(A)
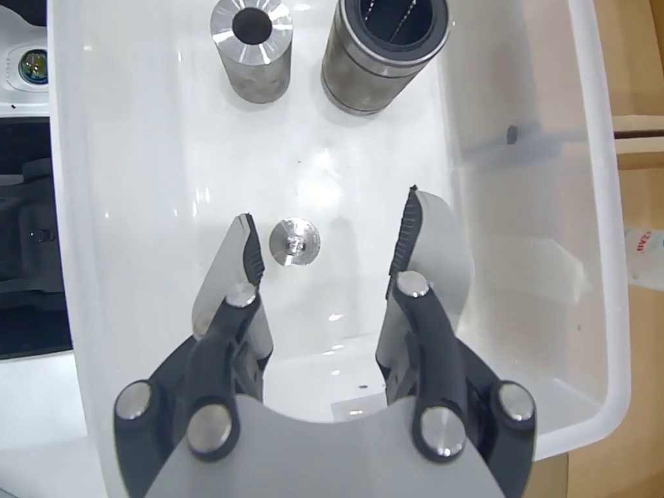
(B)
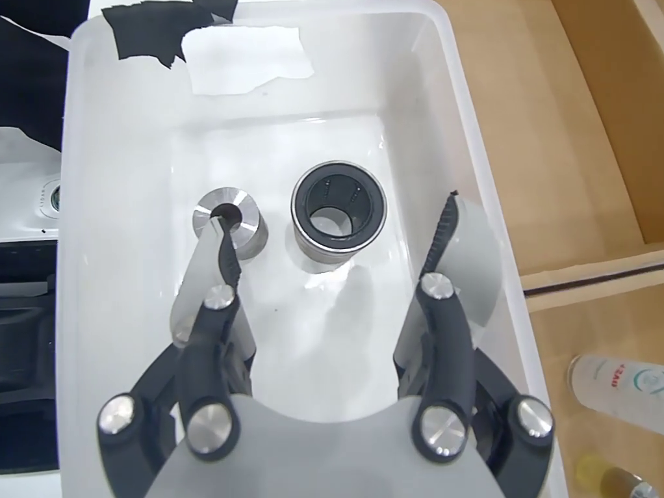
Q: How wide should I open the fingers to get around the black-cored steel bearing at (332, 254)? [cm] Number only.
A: 5.3
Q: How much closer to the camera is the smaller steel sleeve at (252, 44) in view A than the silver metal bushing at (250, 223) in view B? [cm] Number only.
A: 2.7
